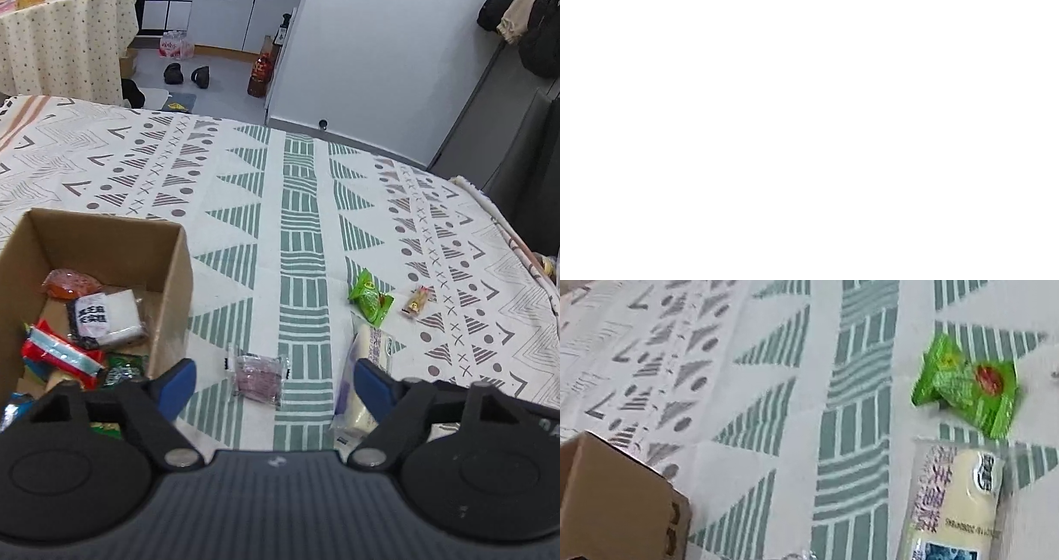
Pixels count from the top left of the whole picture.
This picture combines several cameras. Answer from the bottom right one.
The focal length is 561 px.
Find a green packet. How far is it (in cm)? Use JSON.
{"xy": [966, 384], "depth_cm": 29.9}
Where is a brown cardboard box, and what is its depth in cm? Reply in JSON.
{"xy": [616, 504], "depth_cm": 30.1}
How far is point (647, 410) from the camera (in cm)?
49.1
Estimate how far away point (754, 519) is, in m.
0.344
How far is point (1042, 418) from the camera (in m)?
0.294
